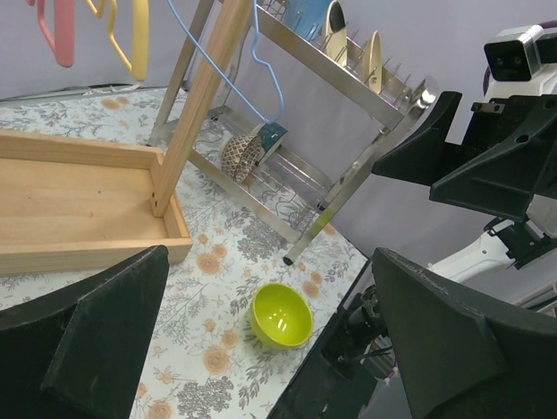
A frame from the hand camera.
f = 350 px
**What's the additional depth of the spot at pixel (347, 79) compared with the spot at pixel (476, 123), in cm?**
About 18.5 cm.

**What's the additional depth of the spot at pixel (226, 181) compared with the spot at pixel (495, 89), in cm?**
About 36.0 cm.

**Please tell me the depth of the spot at pixel (197, 292) as seen from the camera. Answer in cm.**
About 57.9 cm.

**Using depth, how far is the spot at pixel (347, 79) from the spot at pixel (189, 97), in cm?**
About 23.9 cm.

**Can you tell how far the spot at pixel (18, 213) is from the camera, in cm?**
About 50.6 cm.

**What's the distance to the spot at pixel (189, 97) from the camera position, in cm?**
About 51.0 cm.

**Estimate how far the spot at pixel (226, 181) lies from the spot at pixel (476, 123) in the physical scene. Answer in cm.**
About 46.5 cm.

